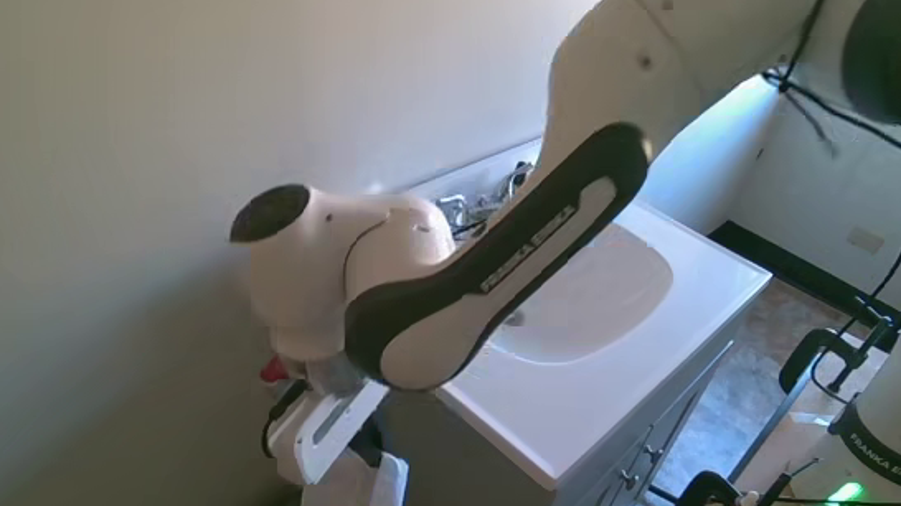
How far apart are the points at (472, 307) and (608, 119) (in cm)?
15.7
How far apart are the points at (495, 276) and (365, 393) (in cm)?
26.0
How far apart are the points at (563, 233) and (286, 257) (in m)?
0.211
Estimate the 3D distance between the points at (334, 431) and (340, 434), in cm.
1.2
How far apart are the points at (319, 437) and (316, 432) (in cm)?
0.6
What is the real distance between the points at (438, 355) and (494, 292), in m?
0.061
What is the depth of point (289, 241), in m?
0.499
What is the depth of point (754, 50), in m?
0.437
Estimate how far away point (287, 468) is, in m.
0.613
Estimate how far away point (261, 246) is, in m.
0.499
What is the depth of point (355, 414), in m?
0.659
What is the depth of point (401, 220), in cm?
53.5
